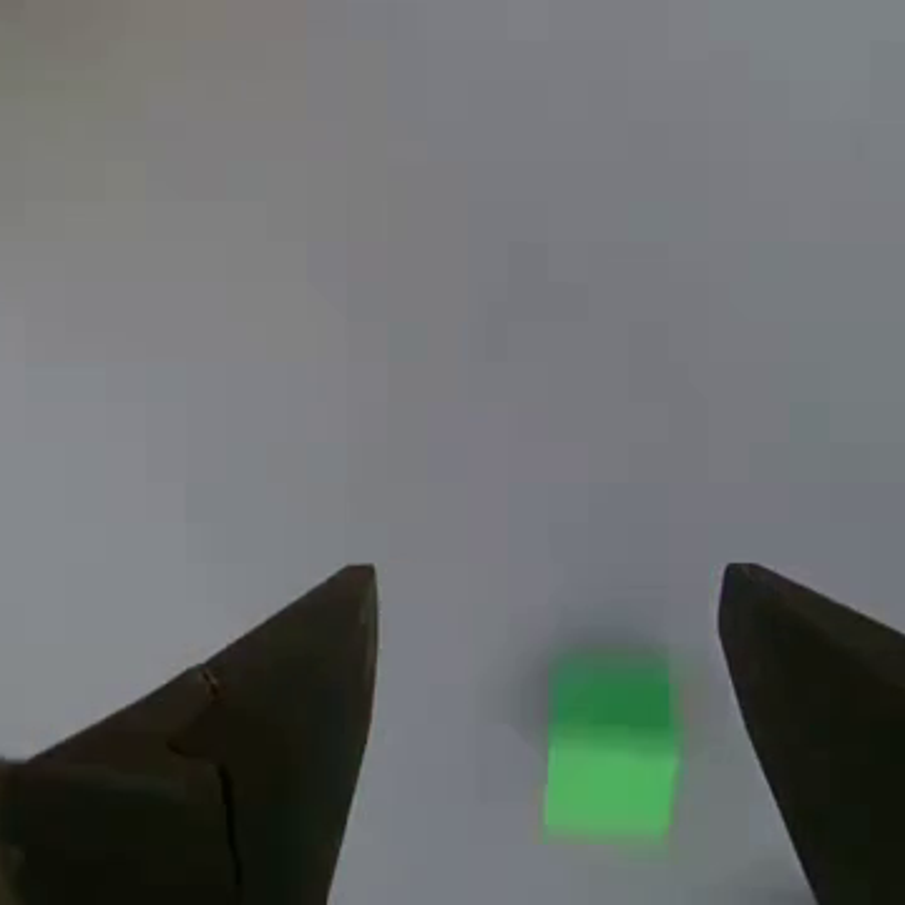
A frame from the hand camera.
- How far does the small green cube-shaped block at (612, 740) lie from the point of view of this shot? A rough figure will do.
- 7 inches
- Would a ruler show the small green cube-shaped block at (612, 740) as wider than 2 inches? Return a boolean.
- false
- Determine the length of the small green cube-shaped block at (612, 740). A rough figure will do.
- 2 inches
